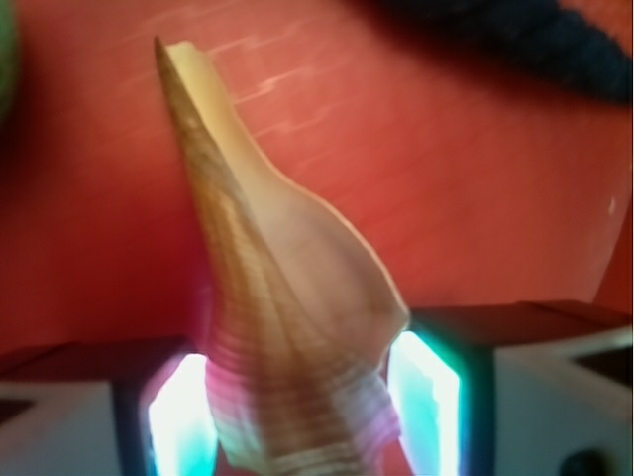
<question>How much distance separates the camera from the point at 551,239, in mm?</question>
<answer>about 89 mm</answer>
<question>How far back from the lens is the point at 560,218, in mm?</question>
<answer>about 88 mm</answer>
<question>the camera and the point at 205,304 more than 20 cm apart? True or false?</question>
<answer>false</answer>
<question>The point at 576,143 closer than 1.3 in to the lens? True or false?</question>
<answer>false</answer>
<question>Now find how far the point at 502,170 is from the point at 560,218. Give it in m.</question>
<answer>about 0.027 m</answer>
